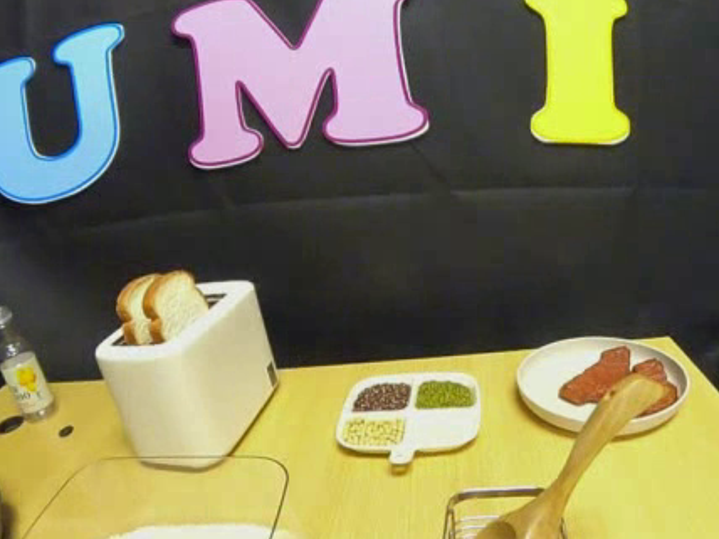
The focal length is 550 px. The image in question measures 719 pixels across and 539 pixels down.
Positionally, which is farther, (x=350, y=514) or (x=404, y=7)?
(x=404, y=7)

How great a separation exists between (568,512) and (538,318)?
490 mm

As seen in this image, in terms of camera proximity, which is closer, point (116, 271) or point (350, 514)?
point (350, 514)

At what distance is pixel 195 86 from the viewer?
0.738 meters

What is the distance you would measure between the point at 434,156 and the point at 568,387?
1.368 feet

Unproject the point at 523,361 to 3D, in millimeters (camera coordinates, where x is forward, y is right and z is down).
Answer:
(625, 199, 125)

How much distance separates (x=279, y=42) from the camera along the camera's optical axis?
0.723m

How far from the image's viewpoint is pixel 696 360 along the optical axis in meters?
0.859

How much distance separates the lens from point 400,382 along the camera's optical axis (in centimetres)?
65.3

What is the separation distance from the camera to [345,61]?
736mm

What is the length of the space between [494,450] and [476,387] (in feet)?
0.405

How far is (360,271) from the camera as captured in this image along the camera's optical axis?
81.7 centimetres

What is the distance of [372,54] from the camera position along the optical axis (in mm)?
735

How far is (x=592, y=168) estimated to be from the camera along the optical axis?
2.539 feet

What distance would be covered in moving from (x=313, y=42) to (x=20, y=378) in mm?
685

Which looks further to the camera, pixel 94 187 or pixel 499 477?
pixel 94 187

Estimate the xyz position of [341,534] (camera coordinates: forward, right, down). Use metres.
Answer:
(0.405, -0.020, 0.252)
